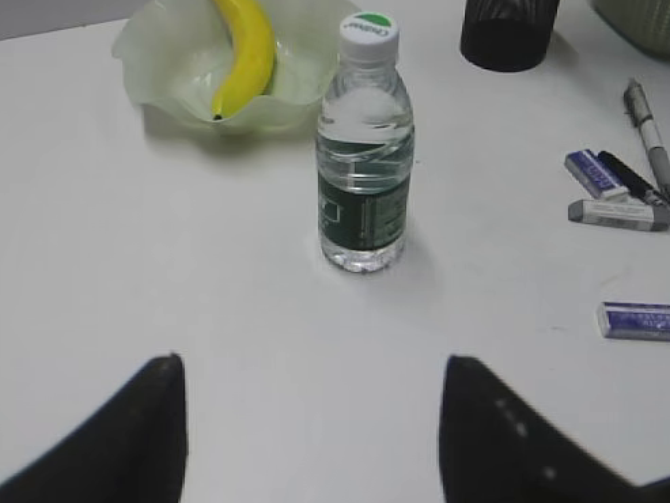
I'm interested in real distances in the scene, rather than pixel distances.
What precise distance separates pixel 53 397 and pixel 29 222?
155mm

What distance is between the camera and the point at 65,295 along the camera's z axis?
1.448 feet

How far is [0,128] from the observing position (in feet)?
1.83

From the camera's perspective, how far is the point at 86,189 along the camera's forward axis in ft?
1.67

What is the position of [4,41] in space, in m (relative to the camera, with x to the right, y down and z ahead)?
(-0.330, -0.210, 0.647)

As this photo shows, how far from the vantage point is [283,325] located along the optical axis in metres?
0.43

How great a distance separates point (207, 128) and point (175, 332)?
0.608ft

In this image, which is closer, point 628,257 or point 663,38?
point 628,257

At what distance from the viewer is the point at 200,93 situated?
594 mm

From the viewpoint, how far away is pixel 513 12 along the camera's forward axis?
1.861 ft

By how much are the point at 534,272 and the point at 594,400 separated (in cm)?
9.4

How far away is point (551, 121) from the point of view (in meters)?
0.56

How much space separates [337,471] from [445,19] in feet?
1.56

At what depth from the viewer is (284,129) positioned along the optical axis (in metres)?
0.55

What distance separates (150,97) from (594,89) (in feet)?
1.24

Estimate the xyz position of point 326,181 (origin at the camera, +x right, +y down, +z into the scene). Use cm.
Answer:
(-0.5, -4.3, 40.4)

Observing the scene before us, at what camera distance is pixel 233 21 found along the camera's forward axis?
0.60m

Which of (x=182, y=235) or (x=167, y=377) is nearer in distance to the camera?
(x=167, y=377)

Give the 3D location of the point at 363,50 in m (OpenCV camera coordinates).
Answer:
(0.015, -0.104, 0.343)

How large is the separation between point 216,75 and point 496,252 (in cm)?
30.8

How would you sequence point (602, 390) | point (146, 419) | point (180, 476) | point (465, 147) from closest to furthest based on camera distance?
point (146, 419) → point (180, 476) → point (602, 390) → point (465, 147)

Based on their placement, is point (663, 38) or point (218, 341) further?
point (663, 38)

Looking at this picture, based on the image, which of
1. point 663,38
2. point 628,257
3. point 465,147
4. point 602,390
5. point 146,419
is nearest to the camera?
point 146,419
